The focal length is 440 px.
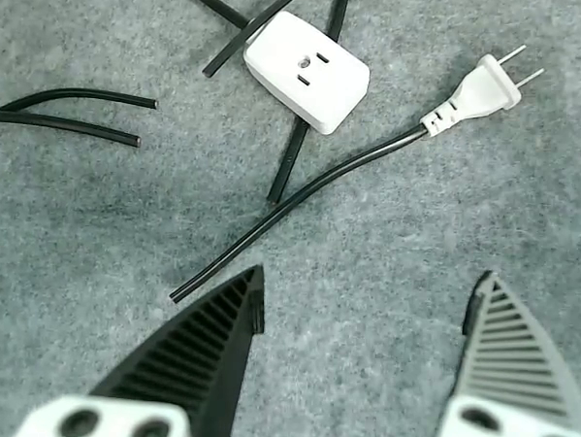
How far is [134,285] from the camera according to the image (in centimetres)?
19.4

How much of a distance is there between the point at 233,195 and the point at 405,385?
0.354 feet

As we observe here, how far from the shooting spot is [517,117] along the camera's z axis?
191 millimetres

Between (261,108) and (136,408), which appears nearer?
(136,408)

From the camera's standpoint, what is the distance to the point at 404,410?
0.18m

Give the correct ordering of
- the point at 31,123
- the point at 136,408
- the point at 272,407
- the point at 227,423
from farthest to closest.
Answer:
the point at 31,123 > the point at 272,407 > the point at 227,423 > the point at 136,408

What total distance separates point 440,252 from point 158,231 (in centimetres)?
12.3

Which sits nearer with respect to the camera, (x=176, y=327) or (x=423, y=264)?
(x=176, y=327)

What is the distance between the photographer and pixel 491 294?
11.1cm

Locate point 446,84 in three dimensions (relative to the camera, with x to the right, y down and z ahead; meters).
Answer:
(0.069, -0.060, 0.195)

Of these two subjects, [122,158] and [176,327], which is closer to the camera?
[176,327]

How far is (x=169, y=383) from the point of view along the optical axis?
3.34 inches

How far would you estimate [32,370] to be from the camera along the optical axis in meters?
0.19

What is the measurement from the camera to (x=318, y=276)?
7.40 inches

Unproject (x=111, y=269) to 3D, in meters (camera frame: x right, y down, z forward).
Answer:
(-0.080, 0.023, 0.195)

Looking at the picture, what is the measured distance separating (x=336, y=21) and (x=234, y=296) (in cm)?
14.4

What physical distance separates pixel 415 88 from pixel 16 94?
0.617 feet

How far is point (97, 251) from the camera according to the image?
0.646ft

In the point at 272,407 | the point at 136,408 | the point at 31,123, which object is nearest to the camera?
the point at 136,408

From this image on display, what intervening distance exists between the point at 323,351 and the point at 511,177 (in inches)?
4.27

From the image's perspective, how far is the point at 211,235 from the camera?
0.637 feet

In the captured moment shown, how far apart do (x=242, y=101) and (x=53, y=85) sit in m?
0.09

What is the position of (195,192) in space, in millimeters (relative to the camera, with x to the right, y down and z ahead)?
(-43, -12, 197)
